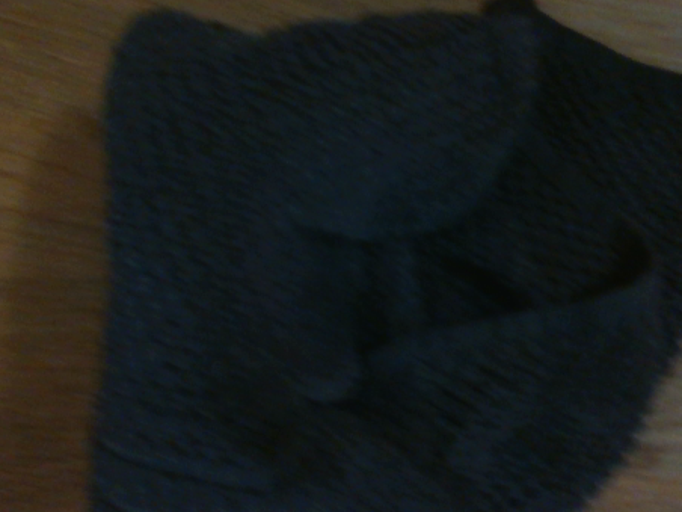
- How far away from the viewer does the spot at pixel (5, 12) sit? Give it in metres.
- Approximately 0.29 m.
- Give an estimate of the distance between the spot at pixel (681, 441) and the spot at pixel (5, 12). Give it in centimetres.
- Somewhere around 24 cm.
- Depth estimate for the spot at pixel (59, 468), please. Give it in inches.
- 10 in from the camera.
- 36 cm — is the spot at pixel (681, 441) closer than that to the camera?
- yes
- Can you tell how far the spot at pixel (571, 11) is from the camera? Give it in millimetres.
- Around 272 mm.
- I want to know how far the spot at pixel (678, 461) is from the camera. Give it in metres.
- Looks like 0.25 m.
